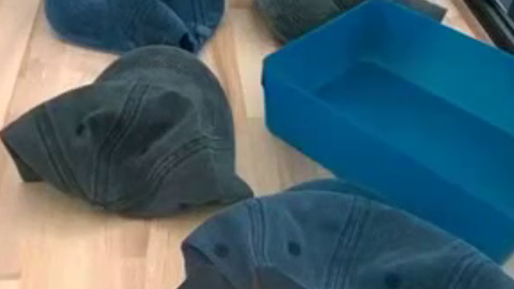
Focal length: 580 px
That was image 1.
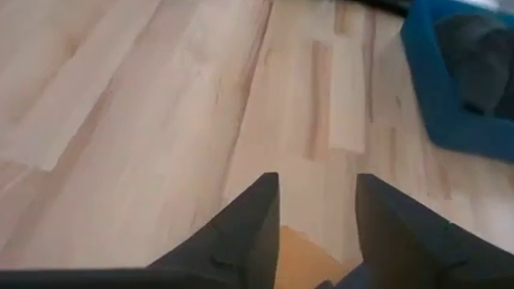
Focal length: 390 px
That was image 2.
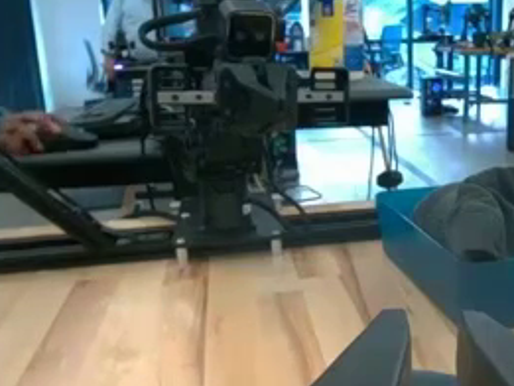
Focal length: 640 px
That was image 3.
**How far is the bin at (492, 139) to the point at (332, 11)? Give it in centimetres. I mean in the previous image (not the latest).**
~28.8 centimetres.

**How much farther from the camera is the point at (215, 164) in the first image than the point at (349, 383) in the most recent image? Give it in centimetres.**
37.6 centimetres.

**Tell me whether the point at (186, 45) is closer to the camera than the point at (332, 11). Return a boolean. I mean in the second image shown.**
True

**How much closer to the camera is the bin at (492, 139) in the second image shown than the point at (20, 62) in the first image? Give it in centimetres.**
18.3 centimetres.

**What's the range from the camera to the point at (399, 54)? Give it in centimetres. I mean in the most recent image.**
~480.1 centimetres.

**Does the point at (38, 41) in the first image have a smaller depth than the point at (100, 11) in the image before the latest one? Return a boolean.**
False

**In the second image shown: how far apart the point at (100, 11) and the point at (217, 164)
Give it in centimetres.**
~24.2 centimetres.

